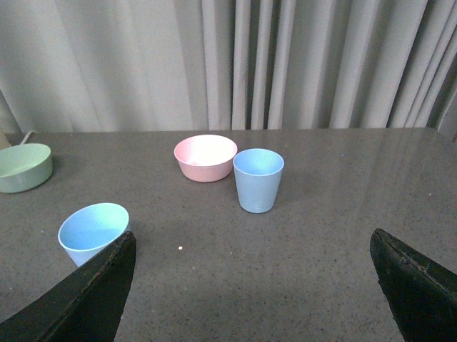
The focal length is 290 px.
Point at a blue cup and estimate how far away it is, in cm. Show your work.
Pixel: (258, 167)
Endpoints: (258, 148), (258, 212)
Size in pixels = 212 - 148 = 64 px
Real size ≈ 10.4 cm
Distance = focal length * real size / size in pixels = 290 * 10.4 / 64 = 47.1 cm
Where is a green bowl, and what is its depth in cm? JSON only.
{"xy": [29, 174], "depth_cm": 50.6}
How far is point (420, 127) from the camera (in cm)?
71.6
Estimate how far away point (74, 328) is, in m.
0.066
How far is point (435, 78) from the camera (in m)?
0.634
